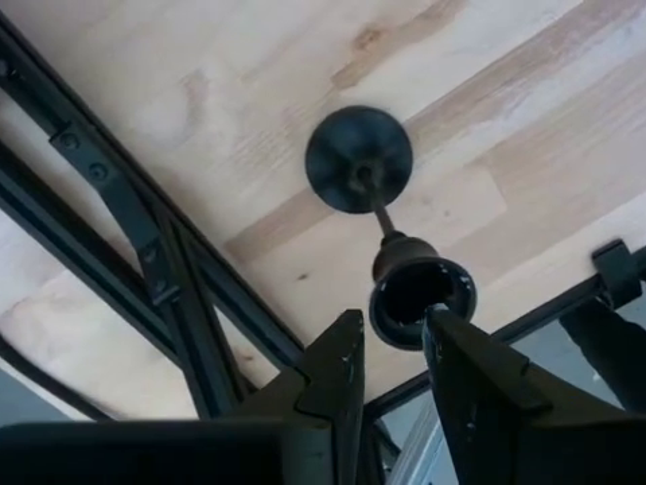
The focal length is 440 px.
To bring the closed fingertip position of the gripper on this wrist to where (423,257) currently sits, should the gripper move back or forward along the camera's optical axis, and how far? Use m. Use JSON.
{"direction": "forward", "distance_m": 0.031}

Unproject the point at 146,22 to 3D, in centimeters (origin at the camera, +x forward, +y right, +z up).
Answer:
(25.0, -9.9, 12.3)

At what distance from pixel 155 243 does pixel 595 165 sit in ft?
0.971

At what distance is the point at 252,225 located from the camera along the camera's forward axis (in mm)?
306

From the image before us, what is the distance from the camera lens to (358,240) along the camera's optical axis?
0.313 m

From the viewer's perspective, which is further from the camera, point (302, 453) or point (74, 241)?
point (74, 241)

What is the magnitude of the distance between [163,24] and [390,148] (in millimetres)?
149

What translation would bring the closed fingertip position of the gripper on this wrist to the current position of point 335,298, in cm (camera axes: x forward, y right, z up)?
(22.6, -0.7, -2.3)

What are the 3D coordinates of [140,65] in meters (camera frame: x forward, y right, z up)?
(0.260, -0.106, 0.103)

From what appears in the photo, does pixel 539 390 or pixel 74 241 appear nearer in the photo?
pixel 539 390

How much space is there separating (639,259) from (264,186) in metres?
0.295

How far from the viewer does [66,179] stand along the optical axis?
0.289m

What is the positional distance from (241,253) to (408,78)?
0.163 m

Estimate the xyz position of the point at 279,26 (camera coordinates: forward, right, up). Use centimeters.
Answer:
(25.2, -2.5, 12.4)

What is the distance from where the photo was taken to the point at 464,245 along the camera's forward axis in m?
0.317

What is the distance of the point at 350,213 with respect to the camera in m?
0.298

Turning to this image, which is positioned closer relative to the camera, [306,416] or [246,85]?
[306,416]

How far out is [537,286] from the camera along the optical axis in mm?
335

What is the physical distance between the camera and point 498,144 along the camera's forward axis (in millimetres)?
284

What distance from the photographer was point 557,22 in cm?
25.2

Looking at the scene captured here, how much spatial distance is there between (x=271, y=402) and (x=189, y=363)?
0.195m

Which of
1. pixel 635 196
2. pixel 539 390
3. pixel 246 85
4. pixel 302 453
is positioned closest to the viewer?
pixel 302 453

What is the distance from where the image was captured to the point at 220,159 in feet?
0.935

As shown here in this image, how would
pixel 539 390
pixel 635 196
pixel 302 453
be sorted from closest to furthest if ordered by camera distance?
1. pixel 302 453
2. pixel 539 390
3. pixel 635 196

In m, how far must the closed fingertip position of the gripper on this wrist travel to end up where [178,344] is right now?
0.172

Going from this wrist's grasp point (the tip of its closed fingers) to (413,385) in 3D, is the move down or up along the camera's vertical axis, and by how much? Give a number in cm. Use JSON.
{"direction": "down", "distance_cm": 10.4}

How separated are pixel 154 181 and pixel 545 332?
0.330 m
